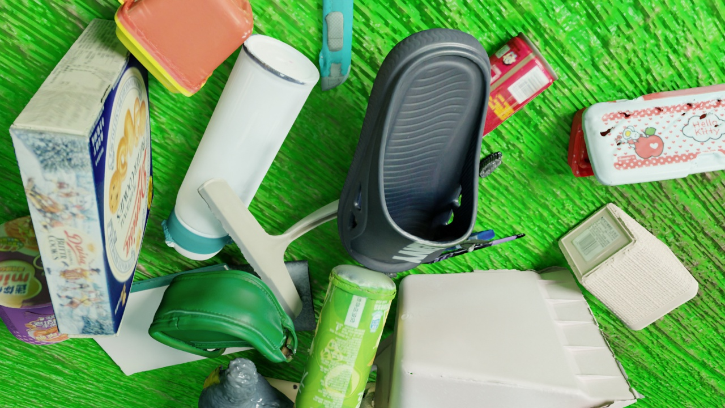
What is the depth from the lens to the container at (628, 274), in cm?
59.2
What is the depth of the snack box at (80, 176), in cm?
40.6
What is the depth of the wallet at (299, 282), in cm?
62.5
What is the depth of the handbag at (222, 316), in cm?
54.5
